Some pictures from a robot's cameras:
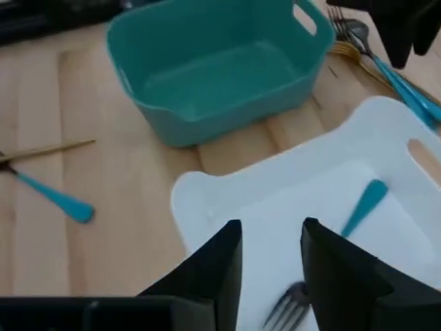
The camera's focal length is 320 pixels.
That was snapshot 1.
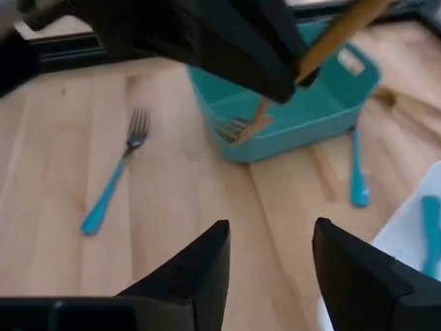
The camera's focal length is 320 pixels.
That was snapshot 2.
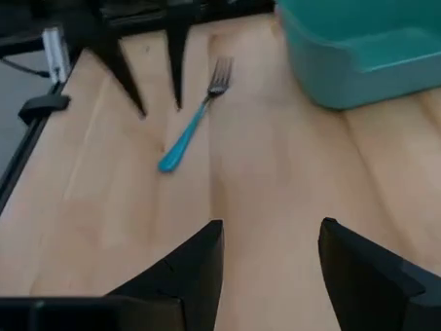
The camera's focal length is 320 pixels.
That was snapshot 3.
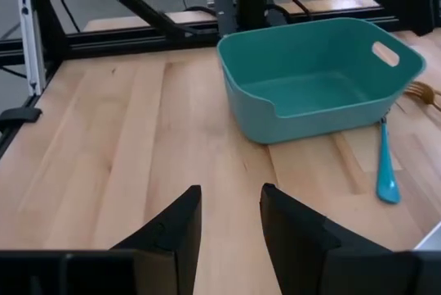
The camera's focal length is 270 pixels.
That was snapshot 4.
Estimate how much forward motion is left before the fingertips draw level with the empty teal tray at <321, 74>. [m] About 0.311 meters.
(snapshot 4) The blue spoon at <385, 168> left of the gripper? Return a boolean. False
